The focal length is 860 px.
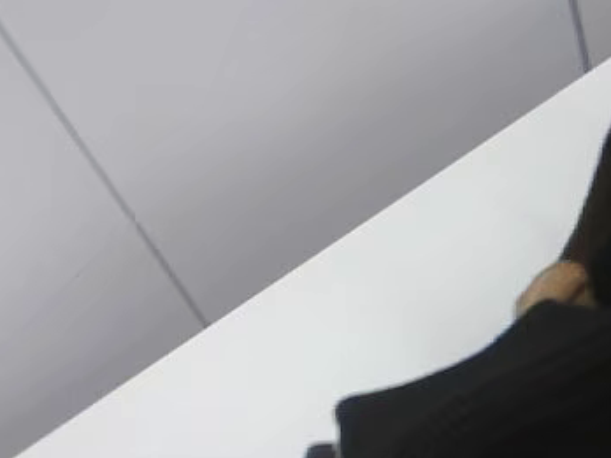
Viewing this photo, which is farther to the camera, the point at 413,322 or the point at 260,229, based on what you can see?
the point at 260,229

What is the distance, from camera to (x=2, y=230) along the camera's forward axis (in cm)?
54.8

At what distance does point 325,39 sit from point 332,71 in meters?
0.023

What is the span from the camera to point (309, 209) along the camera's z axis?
25.36 inches

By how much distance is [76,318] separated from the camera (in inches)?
23.30

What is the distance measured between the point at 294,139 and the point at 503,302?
232 mm

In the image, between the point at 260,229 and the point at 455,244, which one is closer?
the point at 455,244

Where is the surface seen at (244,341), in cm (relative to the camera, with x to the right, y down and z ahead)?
(-3.5, 6.5, 49.7)

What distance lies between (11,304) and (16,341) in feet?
0.088

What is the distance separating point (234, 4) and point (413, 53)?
14.2 cm

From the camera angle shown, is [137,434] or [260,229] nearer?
[137,434]

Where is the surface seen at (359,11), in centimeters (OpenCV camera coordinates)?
(3.7, -14.7, 59.2)

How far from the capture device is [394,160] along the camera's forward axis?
0.659m

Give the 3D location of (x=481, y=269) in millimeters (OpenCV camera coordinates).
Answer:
(95, 22, 457)

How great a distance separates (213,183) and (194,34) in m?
0.102

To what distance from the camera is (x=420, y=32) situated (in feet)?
2.035

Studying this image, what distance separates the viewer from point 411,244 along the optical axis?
497 millimetres

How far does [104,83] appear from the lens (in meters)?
0.540

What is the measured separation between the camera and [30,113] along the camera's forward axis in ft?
1.731

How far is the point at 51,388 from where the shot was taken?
0.604 m

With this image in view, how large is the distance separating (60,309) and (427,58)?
31.2 centimetres
